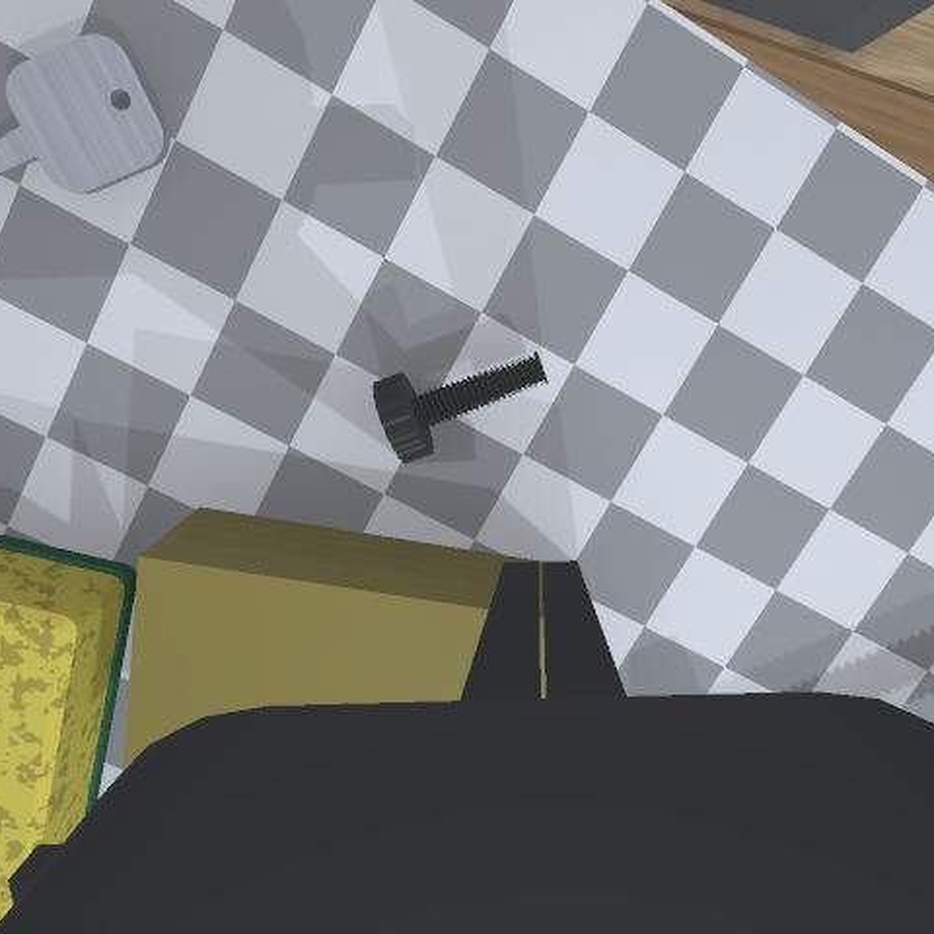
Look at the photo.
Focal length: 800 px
### Estimate how much forward motion is left before the fingertips come level with the key at pixel column 71, row 123. Give it in millimetres.
roughly 25 mm

### How far must the arm move sideways so the gripper is aligned with the surface at column 312, row 259, in millimetres?
left by 50 mm

### What two moves in the plane normal to the approach direction would put the TCP in line with the block at pixel column 298, row 619, in millimetres?
left by 49 mm; down by 7 mm

### Report fingertip-to-bolt at pixel column 442, row 403 range. Give it in millimetres.
roughly 43 mm

### How far must the fingertips go to be at the surface at column 347, row 306, in millimetres?
roughly 75 mm

